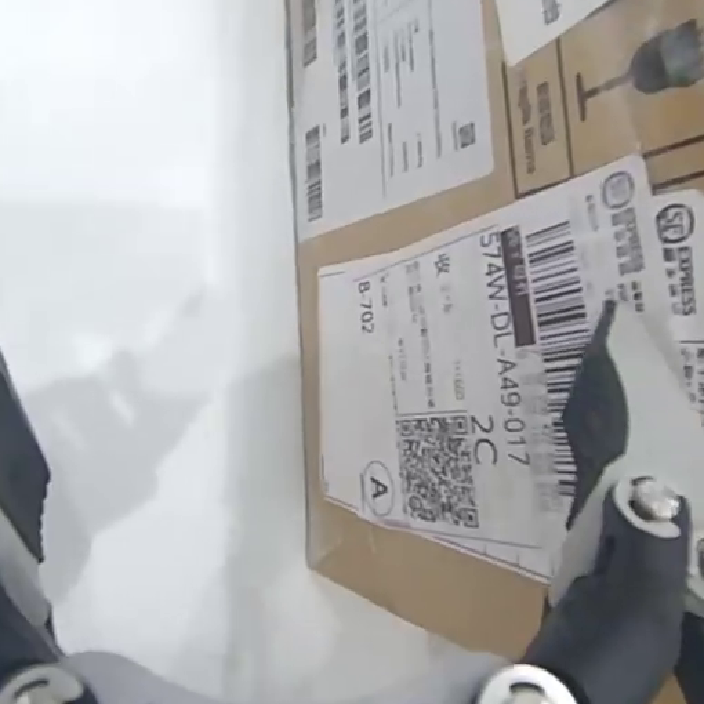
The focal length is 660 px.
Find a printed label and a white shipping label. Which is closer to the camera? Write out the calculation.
Printed label: pixel (452, 345), depth ≈ 16.0 cm
White shipping label: pixel (389, 87), depth ≈ 18.5 cm
Depths: 16.0 < 18.5
Answer: printed label
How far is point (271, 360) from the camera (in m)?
0.227
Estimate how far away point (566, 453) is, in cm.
13.1
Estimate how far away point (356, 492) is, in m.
0.194
